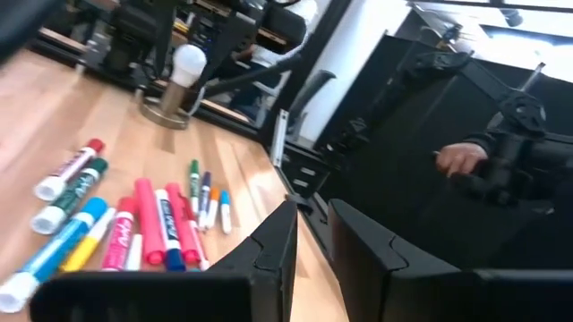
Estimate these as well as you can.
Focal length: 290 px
Distance (the surface at <211, 163>, the surface at <541, 71>) (millimeters): 2027
foreground pick, the surface at <218, 299> vs the surface at <353, 131>: surface at <218, 299>
depth to the surface at <38, 186> (millimeters): 263
the surface at <353, 131> distance from the surface at <38, 186> (millimeters): 722
farther from lens, the surface at <376, 55> or the surface at <211, 163>: surface at <376, 55>
